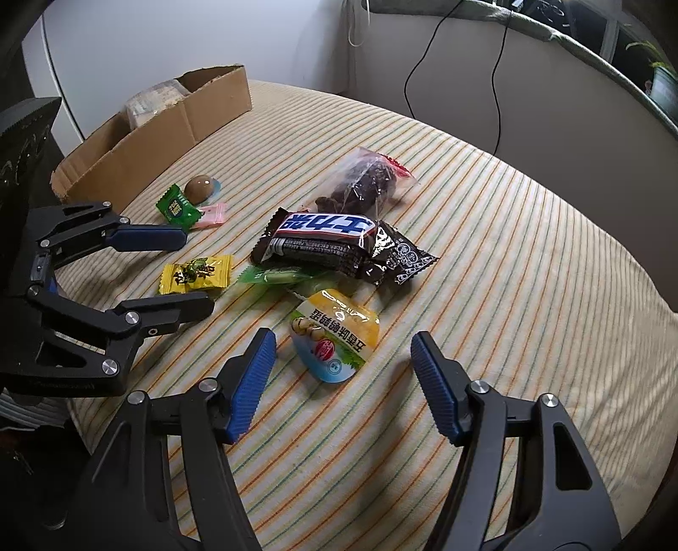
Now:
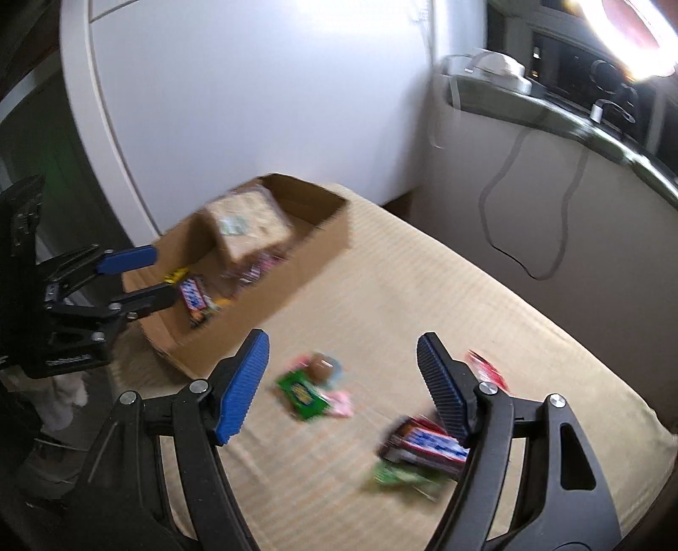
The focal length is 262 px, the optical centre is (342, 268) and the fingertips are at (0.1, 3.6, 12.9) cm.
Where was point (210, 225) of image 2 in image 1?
[126, 116]
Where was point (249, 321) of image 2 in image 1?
[143, 167]
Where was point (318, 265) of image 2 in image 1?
[215, 123]
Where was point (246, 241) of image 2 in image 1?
[151, 114]
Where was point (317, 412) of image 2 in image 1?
[191, 226]
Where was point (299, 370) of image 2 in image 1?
[176, 187]
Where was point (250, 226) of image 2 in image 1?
[157, 105]
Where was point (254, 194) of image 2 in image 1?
[165, 84]
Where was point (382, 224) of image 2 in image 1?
[287, 92]
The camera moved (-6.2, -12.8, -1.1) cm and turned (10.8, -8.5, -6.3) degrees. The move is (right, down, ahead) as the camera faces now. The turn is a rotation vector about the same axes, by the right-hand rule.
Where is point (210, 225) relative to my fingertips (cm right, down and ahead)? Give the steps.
Match in image 1: (126, 116)
Lens distortion: too large to triangulate
Depth by eye ≈ 29.3 cm
Right of the camera ≈ -16.5 cm
Down from the camera ≈ -5.3 cm
Offset = (right, down, depth) - fingertips = (-16.5, -5.3, 29.3) - (0.1, 3.6, 12.9) = (-16.6, -8.9, 16.4) cm
If I closed now, would that point be between the fingertips? no
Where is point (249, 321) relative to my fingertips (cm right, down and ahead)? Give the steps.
Match in image 1: (143, 167)
Lens distortion: too large to triangulate
Depth by eye ≈ 23.5 cm
Right of the camera ≈ -8.9 cm
Down from the camera ≈ 5.1 cm
Offset = (right, down, depth) - fingertips = (-8.9, 5.1, 23.5) - (0.1, 3.6, 12.9) = (-9.0, 1.5, 10.6) cm
If I closed now, would that point be between the fingertips? no
